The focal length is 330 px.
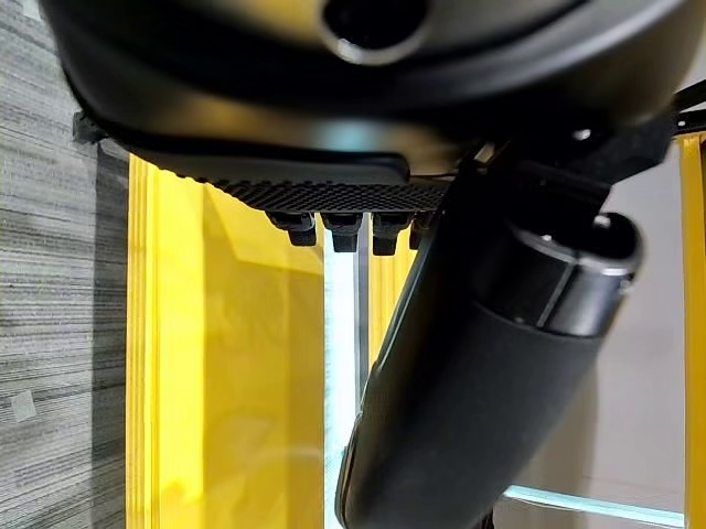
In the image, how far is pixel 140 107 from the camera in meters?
0.055

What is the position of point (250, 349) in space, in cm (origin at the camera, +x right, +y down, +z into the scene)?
(-22.9, 13.6, 63.6)

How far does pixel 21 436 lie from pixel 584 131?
2.441ft

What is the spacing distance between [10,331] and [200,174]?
63.6cm

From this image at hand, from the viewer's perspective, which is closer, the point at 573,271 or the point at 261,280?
the point at 573,271

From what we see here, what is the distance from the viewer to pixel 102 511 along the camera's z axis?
57.6cm

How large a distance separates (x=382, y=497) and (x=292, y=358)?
0.706 meters

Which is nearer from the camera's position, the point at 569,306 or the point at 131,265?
the point at 569,306

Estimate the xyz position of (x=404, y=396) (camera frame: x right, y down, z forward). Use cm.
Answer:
(0.7, 2.5, 7.0)

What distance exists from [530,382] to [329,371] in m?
0.913

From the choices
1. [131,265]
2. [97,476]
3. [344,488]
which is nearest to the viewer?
[344,488]

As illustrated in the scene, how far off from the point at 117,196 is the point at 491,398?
2.437 feet

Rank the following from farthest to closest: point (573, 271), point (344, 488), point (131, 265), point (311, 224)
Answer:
point (131, 265) > point (311, 224) > point (344, 488) > point (573, 271)

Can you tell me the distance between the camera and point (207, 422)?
55.1 cm

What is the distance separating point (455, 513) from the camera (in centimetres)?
8.0

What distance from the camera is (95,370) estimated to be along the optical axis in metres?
0.572

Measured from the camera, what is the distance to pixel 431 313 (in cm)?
6.3

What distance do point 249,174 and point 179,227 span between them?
1.686ft

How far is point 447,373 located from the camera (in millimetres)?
64

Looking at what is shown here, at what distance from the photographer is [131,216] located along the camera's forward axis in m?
0.483

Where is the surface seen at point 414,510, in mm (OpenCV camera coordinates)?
(11, 58, 83)

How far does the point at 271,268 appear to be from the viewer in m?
0.688

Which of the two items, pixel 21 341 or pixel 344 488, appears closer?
pixel 344 488
